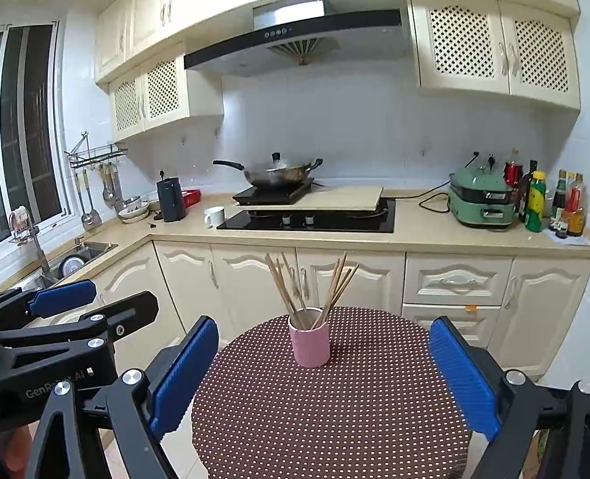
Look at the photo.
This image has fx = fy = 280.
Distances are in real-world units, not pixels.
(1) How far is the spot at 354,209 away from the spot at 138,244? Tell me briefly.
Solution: Around 105.5cm.
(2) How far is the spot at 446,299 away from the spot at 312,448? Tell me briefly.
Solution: Around 72.7cm.
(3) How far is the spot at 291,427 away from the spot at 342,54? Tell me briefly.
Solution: Around 147.7cm.
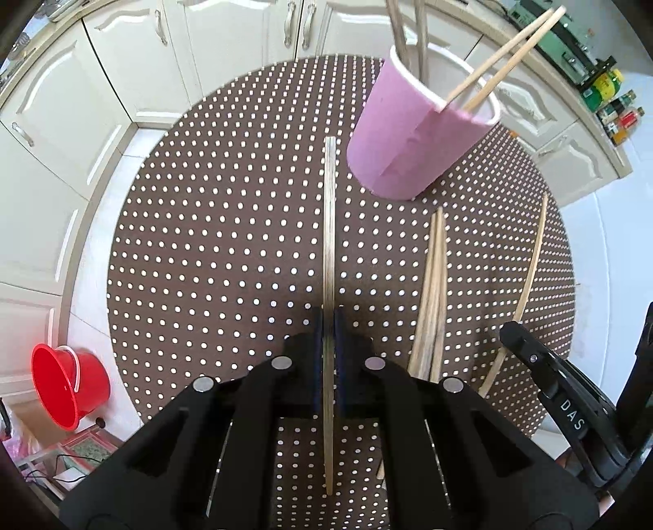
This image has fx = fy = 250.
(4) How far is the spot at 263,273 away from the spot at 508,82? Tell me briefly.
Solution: Around 72.3cm.
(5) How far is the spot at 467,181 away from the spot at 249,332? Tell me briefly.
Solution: Around 25.5cm.
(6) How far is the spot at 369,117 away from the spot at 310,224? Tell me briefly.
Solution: Around 9.0cm.
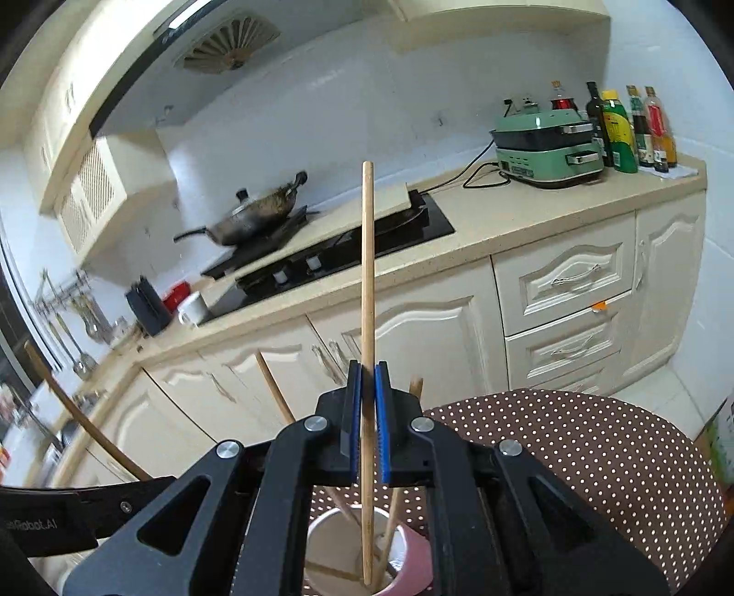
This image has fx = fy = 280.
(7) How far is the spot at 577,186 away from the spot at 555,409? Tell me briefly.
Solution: Around 56.5cm.
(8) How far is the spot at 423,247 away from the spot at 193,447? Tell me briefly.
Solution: Around 118.5cm.
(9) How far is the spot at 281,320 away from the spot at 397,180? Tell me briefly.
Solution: Around 67.4cm.
